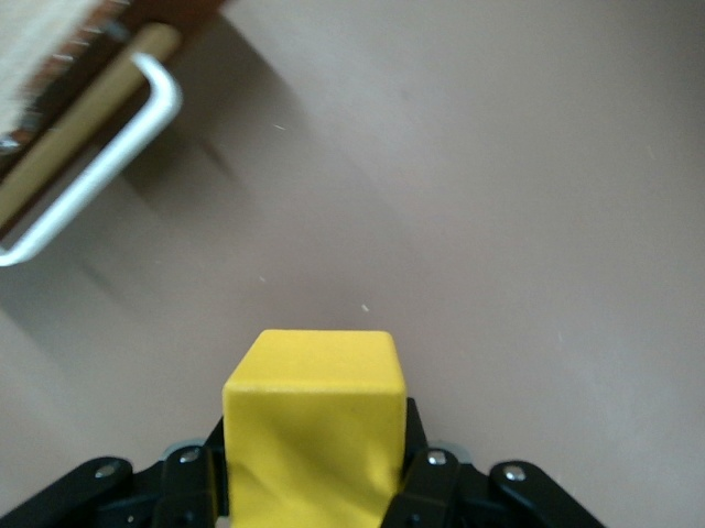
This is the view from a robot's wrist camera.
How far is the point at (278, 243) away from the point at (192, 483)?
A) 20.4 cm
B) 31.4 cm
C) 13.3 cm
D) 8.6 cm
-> B) 31.4 cm
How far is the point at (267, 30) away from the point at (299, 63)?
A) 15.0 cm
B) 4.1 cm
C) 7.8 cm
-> B) 4.1 cm
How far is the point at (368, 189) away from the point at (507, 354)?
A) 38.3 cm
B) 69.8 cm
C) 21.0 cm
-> C) 21.0 cm
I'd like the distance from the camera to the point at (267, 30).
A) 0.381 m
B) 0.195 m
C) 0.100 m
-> A) 0.381 m
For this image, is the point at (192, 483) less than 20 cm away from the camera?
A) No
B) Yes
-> B) Yes
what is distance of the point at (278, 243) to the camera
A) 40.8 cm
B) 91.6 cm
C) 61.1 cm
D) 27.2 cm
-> A) 40.8 cm
